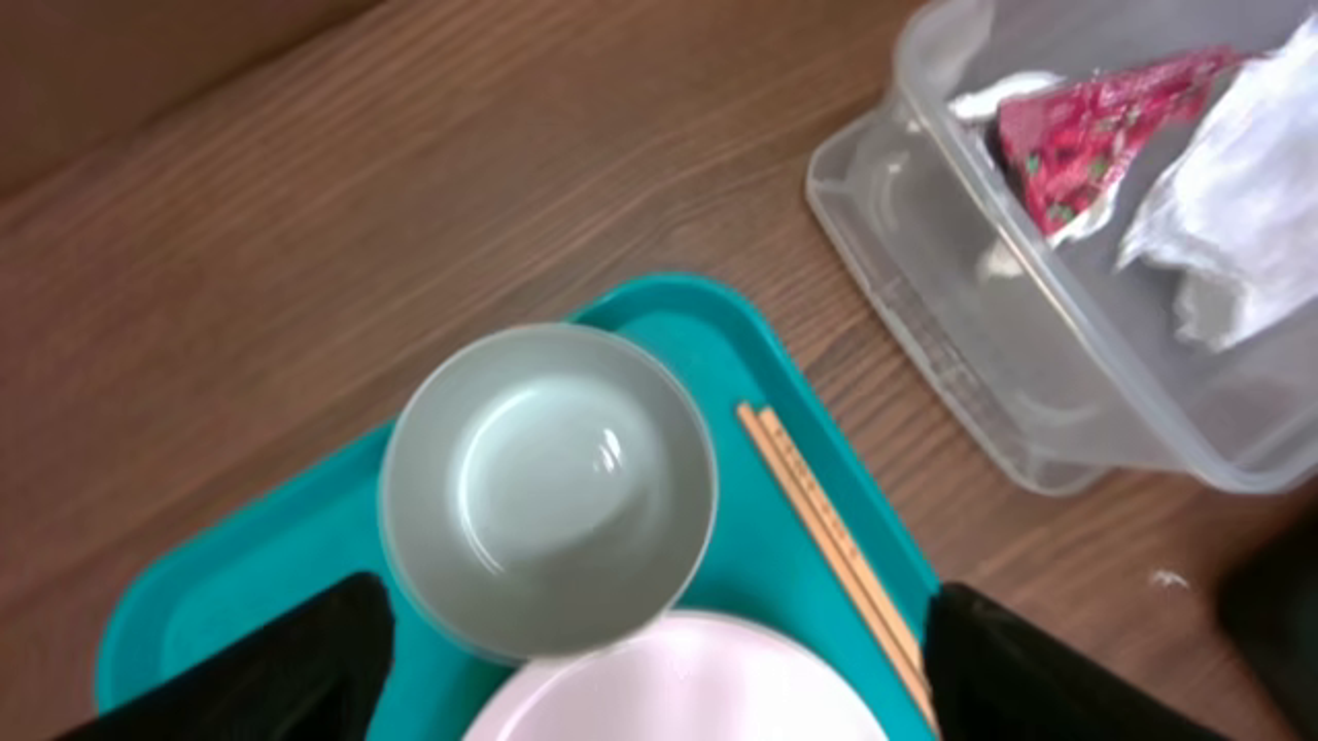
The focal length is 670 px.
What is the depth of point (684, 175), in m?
0.315
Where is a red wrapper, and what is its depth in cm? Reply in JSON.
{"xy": [1078, 130], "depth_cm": 27.5}
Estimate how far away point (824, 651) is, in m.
0.281
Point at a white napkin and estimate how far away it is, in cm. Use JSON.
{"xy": [1224, 225], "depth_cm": 29.7}
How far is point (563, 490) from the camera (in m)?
0.284
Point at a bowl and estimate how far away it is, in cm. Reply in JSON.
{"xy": [550, 480], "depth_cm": 28.5}
